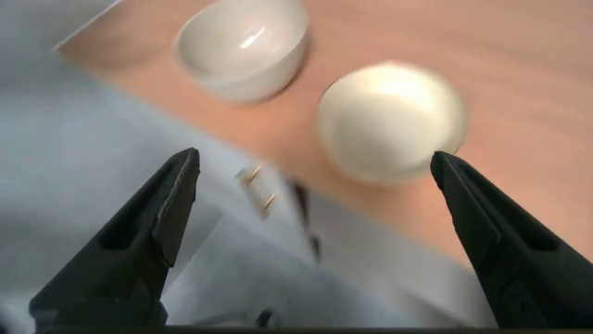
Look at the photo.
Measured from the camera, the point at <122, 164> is 68.2 cm away.
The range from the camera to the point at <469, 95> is 30.6 cm.
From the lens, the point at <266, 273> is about 99.5 cm away.
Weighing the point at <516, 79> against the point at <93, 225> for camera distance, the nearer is the point at <516, 79>.
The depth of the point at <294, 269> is 98.0 cm.
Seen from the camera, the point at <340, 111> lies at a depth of 31.3 cm.
